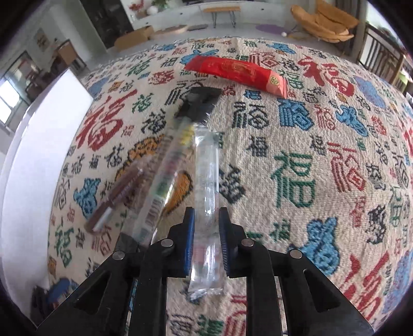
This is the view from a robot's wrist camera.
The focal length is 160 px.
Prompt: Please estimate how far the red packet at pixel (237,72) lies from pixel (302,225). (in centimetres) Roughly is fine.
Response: 18 centimetres

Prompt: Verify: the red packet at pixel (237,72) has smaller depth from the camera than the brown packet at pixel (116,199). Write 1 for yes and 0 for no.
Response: 0

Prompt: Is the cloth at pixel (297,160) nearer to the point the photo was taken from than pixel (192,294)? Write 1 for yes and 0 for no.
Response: 0

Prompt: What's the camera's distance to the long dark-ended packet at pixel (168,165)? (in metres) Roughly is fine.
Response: 0.14 metres

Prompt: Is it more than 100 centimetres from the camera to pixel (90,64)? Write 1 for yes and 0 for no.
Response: 1

